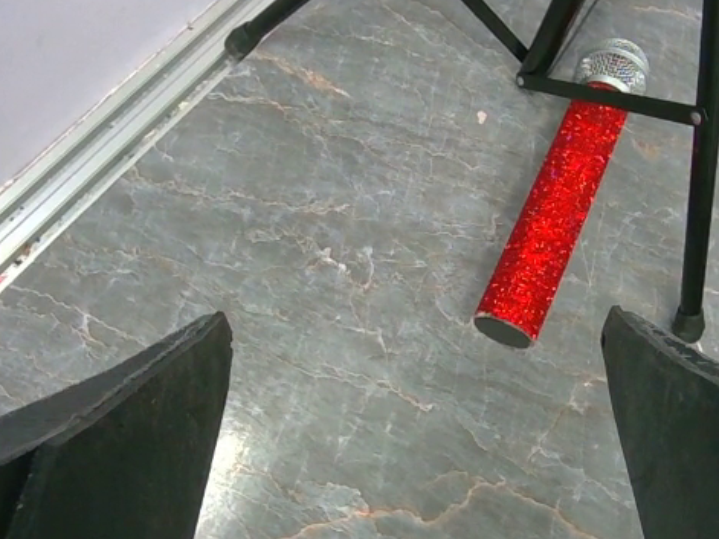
> With respect to the gripper, is the black tripod music stand at column 701, row 109 located on the left or on the right?
right
> Robot, how far forward along the tool axis is the black tripod music stand at column 701, row 109 from your fingertips (inches)?
7.2
